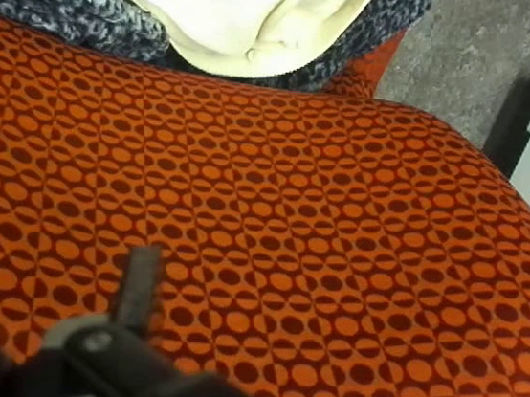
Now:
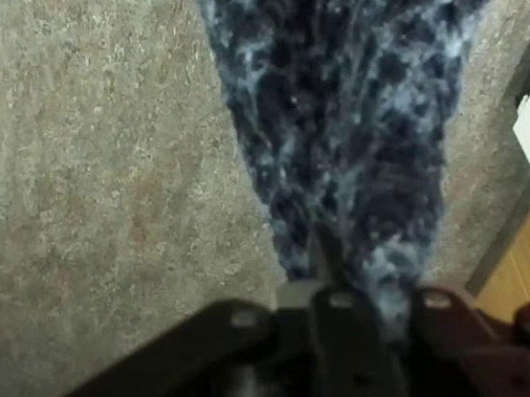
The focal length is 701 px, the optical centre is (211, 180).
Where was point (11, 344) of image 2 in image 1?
out of view
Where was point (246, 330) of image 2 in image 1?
on the gripper
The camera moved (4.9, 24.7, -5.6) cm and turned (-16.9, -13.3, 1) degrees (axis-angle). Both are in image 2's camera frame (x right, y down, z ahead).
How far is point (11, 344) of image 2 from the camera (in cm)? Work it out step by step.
In image 1: out of view, so can't triangulate
Estimated depth ≈ 247.2 cm
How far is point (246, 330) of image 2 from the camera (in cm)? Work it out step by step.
In image 1: it moves with the camera, so can't triangulate
Estimated depth ≈ 11.7 cm
